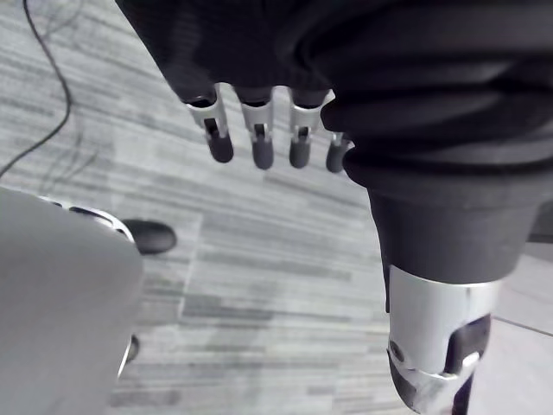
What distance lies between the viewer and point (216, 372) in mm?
645

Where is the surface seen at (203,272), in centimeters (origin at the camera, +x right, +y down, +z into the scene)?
(-19.7, 13.9, 63.4)

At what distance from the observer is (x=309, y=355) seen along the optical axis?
0.748 m

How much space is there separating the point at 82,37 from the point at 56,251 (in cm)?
60.5

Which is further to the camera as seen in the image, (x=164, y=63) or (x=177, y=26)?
(x=164, y=63)

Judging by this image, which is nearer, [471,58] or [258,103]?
[471,58]

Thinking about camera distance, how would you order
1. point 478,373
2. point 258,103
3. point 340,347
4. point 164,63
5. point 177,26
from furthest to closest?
point 478,373 > point 340,347 > point 258,103 > point 164,63 > point 177,26

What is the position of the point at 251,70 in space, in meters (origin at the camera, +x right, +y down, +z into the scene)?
(-0.012, -0.052, 0.094)

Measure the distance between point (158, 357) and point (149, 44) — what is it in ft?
2.235

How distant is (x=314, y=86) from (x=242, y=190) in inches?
22.77

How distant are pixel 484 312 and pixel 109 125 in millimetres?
687

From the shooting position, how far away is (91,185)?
1.801 feet

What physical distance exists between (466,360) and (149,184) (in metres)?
0.634

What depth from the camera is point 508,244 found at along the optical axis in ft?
0.199

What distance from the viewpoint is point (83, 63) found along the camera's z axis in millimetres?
540

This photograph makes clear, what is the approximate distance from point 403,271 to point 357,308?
2.675ft

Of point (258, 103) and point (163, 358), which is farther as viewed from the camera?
point (163, 358)

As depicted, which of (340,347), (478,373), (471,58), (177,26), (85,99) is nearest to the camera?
(471,58)

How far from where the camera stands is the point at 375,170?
6.2cm

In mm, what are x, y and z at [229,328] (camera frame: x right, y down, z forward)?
(-139, 284, 657)

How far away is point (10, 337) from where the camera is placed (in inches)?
3.65

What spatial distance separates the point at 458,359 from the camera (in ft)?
0.285

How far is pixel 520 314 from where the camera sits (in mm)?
896
